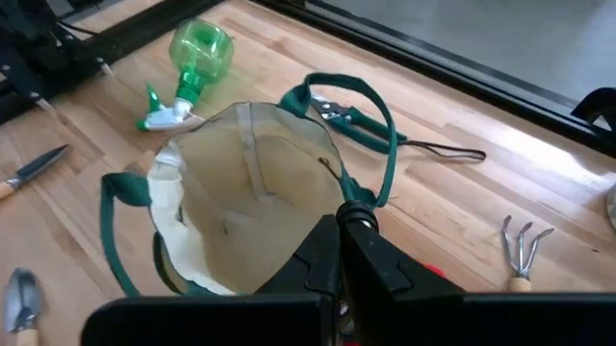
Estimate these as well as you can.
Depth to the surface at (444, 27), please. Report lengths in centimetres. The surface at (444, 27) sits about 207.5 centimetres away.
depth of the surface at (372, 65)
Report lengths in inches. 20.2 inches.
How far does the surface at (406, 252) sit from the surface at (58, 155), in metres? About 0.475 metres apart.
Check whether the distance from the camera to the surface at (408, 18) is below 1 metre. No.
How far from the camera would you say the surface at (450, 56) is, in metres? I'd estimate 1.894 metres.
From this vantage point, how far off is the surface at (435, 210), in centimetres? Close to 36.5 centimetres.
